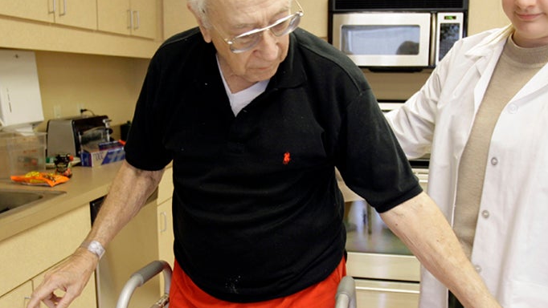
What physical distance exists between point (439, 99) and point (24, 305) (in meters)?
1.41

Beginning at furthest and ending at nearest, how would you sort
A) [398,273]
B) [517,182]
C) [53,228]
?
[398,273]
[53,228]
[517,182]

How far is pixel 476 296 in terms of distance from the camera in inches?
37.5

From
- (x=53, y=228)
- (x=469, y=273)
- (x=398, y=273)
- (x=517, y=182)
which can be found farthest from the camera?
(x=398, y=273)

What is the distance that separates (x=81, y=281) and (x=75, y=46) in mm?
1603

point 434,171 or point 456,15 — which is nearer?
point 434,171

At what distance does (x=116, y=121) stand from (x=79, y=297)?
5.58 feet

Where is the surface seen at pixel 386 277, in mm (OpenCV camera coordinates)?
(619, 689, 3043)

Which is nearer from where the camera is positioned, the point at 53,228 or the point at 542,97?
the point at 542,97

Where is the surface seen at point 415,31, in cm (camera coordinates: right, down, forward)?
(82, -71, 318)

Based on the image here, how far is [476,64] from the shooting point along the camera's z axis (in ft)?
4.36

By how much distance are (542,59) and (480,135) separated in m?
0.21

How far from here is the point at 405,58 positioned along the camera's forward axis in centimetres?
321

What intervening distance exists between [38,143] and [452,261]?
2.04 m

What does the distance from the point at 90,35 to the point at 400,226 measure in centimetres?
202

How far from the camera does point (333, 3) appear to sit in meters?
3.26

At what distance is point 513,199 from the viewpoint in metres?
1.17

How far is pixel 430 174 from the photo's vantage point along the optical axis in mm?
1377

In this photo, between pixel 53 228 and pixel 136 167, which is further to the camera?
pixel 53 228

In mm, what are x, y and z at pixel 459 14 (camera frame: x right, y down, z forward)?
(1048, -797, 3134)

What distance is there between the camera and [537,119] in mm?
1162

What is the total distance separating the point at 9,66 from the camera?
2.35 meters

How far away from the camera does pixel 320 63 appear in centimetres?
108
